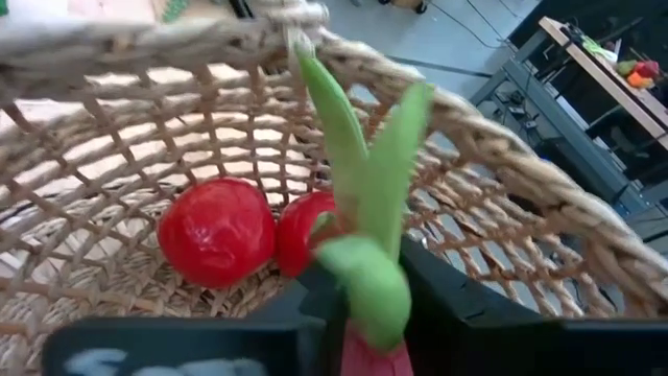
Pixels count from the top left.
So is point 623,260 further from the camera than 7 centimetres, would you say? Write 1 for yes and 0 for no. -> 1
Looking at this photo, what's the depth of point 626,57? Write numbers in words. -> Two hundred fourteen centimetres
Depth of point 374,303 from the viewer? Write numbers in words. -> Eight centimetres
